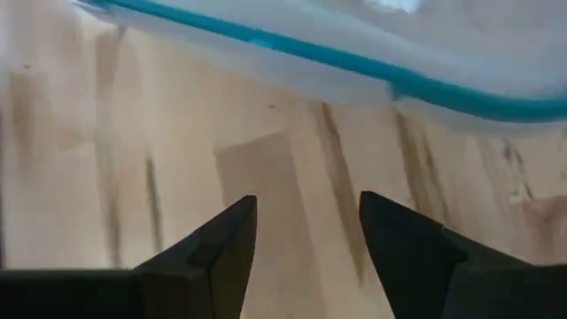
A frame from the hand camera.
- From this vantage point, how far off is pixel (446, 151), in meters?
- approximately 0.123m
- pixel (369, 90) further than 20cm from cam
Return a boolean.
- false
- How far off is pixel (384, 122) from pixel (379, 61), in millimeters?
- approximately 30mm
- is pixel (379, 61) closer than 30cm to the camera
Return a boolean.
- true
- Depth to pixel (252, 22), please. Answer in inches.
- approximately 6.2in
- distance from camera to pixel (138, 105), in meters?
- approximately 0.175m
